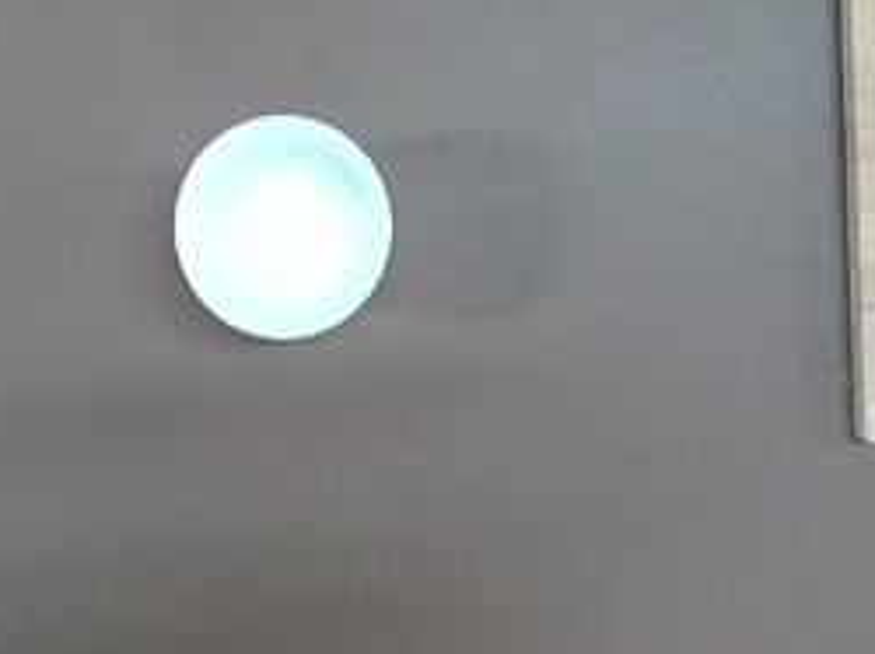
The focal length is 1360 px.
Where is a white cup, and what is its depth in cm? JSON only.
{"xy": [281, 204], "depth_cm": 48.0}
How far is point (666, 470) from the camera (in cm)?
56.4
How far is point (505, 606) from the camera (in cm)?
58.0
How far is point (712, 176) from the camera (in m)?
0.537
